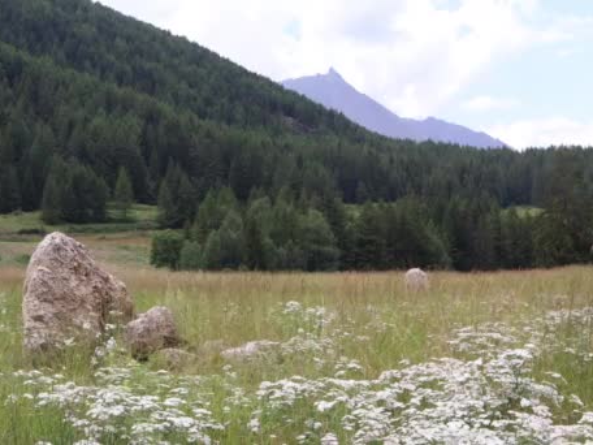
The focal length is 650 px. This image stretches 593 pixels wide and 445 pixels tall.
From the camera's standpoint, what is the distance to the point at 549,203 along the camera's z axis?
52.7m

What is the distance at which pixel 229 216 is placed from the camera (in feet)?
233

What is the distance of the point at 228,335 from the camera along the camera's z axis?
349 inches

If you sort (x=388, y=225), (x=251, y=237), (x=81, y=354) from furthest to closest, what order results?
(x=388, y=225), (x=251, y=237), (x=81, y=354)

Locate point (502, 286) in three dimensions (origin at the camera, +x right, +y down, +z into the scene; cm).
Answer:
(419, 131, 1333)

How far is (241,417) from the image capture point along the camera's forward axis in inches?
185

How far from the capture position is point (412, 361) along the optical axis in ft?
21.6

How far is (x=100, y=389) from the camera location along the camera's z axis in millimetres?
4335

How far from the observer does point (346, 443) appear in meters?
4.04

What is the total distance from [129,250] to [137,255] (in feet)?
11.0

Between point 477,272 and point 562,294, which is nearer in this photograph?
point 562,294

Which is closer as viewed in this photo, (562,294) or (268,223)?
(562,294)

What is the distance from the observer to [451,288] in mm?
13386

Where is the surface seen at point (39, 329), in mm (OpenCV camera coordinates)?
(-2875, 1202, 7215)

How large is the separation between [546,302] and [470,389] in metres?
6.22

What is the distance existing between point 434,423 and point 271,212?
71.2 meters

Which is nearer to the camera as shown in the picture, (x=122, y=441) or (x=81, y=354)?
(x=122, y=441)

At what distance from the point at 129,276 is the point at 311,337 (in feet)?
29.8

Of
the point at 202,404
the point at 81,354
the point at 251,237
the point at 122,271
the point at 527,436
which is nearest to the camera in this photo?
the point at 527,436

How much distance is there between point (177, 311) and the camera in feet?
33.4

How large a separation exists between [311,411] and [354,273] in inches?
495

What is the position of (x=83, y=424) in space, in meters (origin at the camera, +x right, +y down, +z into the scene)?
(-1.31, 1.25, 3.98)

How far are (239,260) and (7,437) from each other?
59709 mm
